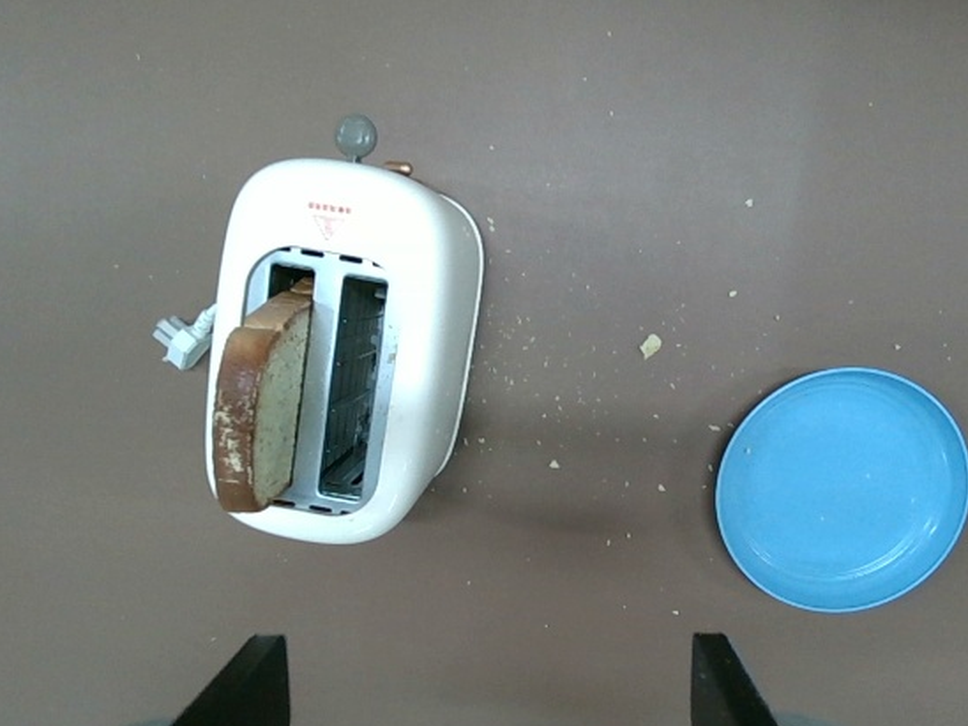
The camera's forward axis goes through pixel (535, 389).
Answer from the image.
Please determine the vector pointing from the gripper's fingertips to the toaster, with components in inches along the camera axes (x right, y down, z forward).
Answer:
(-4.2, -2.8, 10.0)
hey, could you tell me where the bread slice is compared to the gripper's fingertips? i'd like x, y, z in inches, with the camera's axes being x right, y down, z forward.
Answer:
(-4.7, -2.2, 6.3)
